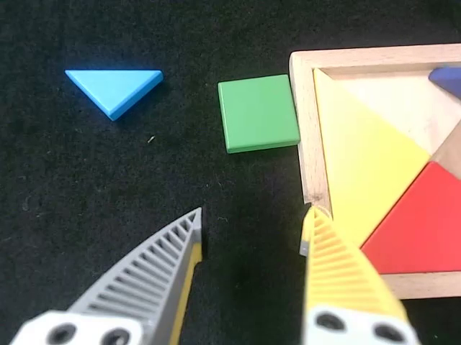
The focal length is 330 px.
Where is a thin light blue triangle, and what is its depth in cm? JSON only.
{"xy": [115, 88], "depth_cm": 15.9}
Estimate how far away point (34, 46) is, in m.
0.173
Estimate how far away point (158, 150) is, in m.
0.160
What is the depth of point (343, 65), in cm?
16.5
